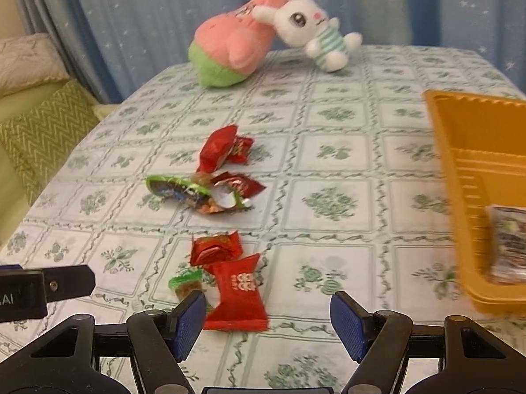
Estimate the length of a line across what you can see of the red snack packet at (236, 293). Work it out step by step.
Real size ≈ 5.4 cm
Endpoints: (236, 260), (236, 330)
Size in pixels = 330 − 260 = 70 px
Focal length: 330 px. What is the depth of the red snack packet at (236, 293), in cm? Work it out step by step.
Distance from the camera = focal length × real size / size in pixels = 330 × 5.4 / 70 = 25.5 cm
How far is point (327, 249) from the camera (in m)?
0.274
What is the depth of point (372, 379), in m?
0.061
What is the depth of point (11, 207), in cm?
102.9
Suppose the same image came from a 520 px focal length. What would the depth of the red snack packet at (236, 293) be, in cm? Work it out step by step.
Distance from the camera = focal length × real size / size in pixels = 520 × 5.4 / 70 = 40.1 cm
